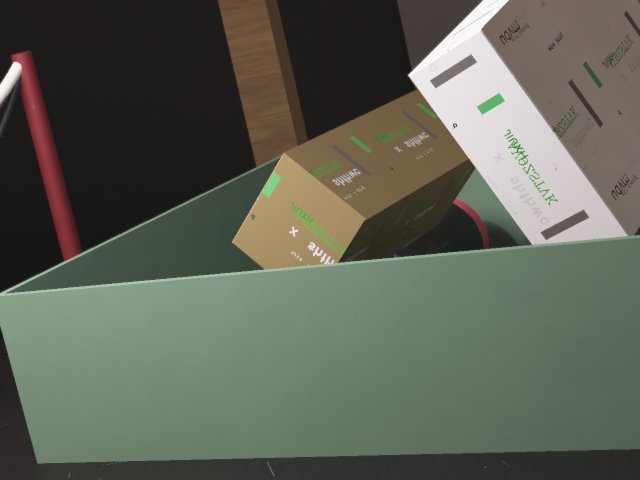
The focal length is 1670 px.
In this photo, does the box at pixel column 357, row 189 lie less than 50 centimetres from the point the shot was taken from? Reply YES or NO.
Answer: NO
For the log: distance between the box at pixel column 357, row 189 and the spot at column 577, row 23?
Answer: The distance separating the box at pixel column 357, row 189 and the spot at column 577, row 23 is roughly 18.1 centimetres.
Next: the spot at column 176, row 154 or the spot at column 463, row 388, which is closer to the camera?
Answer: Of the spot at column 176, row 154 and the spot at column 463, row 388, the shallower in depth is the spot at column 463, row 388.
What's the camera-distance offset of the spot at column 19, row 102 beyond the spot at column 577, row 23?
Answer: The spot at column 19, row 102 sits deeper in the scene than the spot at column 577, row 23, by 361.5 centimetres.
The spot at column 457, row 235: less than 60 centimetres from camera? Reply YES or NO.
Answer: NO
